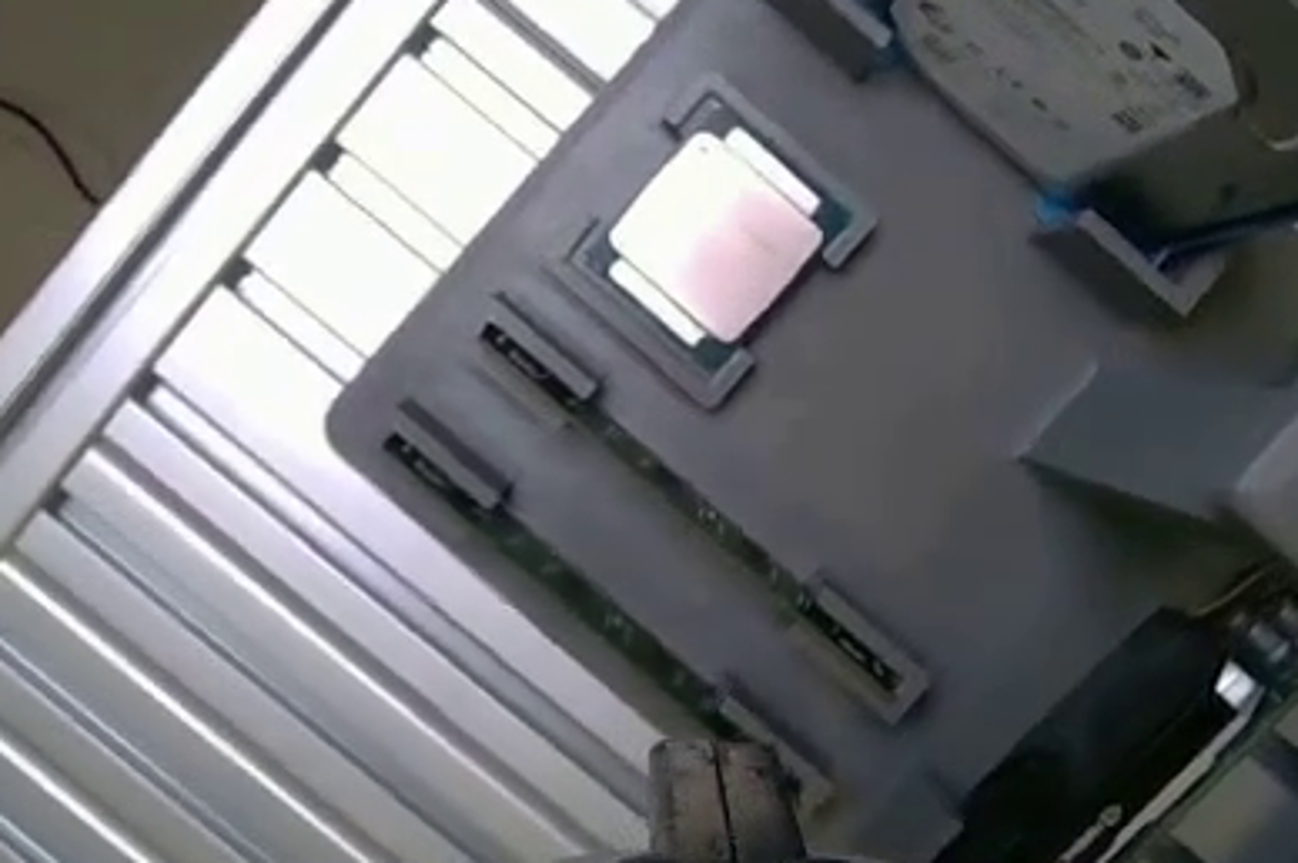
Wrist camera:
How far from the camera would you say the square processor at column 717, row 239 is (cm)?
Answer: Around 32.5 cm.
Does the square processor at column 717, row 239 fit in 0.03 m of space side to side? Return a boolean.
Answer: False
